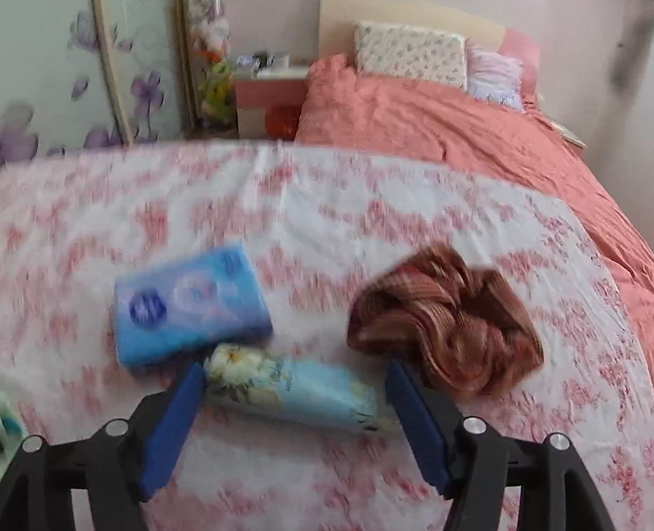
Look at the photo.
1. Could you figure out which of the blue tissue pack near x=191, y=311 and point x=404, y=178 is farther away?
Point x=404, y=178.
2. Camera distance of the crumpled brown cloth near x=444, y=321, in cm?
12.3 centimetres.
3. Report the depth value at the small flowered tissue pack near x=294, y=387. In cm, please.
11.2 centimetres.
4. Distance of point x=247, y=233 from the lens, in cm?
19.6 centimetres.
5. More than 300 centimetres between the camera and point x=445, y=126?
No.
